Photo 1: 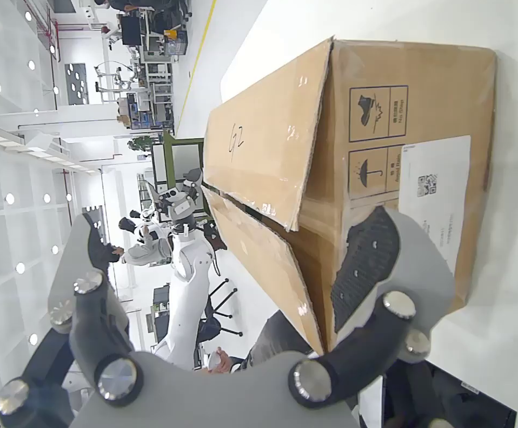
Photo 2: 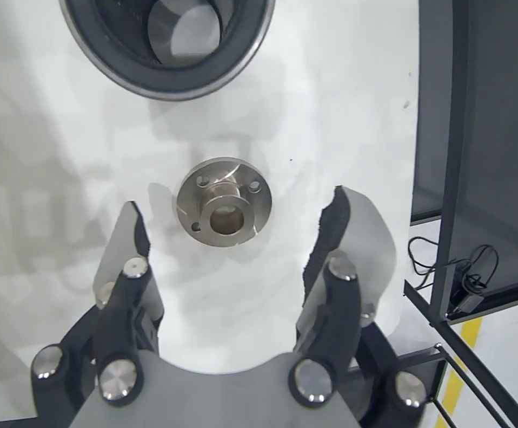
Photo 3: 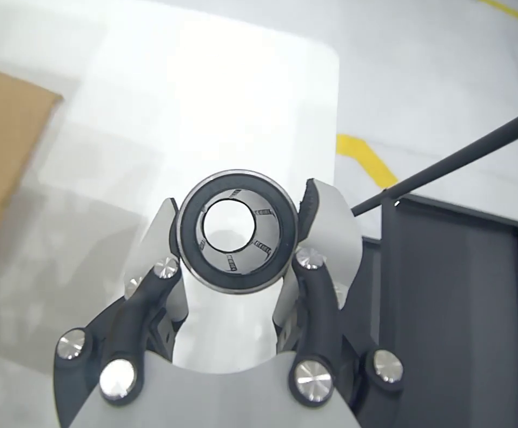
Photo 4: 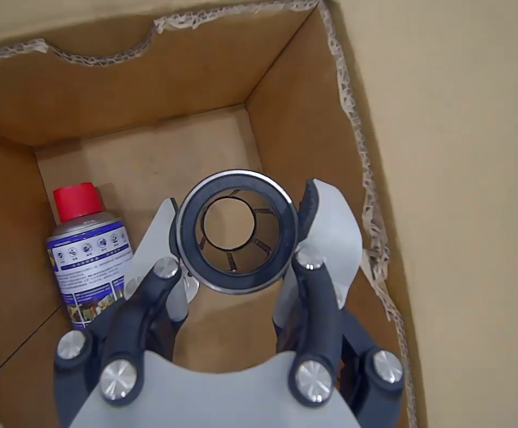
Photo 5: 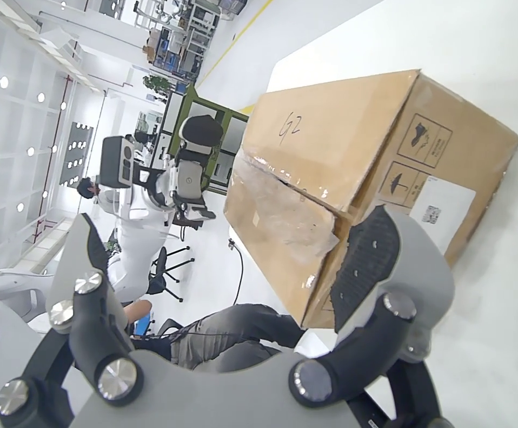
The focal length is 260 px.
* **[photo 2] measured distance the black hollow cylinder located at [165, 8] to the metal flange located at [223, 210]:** 0.103 m
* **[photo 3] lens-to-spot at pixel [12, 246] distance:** 0.208 m
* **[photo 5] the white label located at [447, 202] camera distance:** 0.255 m
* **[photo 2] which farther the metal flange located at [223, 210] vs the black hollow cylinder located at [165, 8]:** the metal flange
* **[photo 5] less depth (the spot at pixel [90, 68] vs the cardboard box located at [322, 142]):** the cardboard box located at [322, 142]
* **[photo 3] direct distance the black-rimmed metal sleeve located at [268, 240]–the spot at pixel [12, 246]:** 0.252 m
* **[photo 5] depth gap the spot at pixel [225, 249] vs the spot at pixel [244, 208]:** 2.159 m
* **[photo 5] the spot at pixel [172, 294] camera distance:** 3.373 m
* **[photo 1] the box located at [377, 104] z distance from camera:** 0.166 m
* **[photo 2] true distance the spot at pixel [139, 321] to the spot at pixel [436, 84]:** 0.903 m
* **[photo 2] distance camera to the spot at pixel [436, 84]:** 0.705 m
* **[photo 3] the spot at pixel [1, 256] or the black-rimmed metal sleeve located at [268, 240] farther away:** the spot at pixel [1, 256]
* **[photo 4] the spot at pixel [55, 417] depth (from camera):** 0.150 m
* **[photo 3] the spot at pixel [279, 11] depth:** 1.225 m
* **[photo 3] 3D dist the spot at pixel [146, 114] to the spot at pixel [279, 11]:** 1.344 m
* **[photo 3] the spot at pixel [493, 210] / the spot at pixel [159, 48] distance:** 1.482 m
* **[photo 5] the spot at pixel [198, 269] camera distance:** 3.115 m
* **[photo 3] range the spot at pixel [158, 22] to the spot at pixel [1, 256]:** 0.316 m
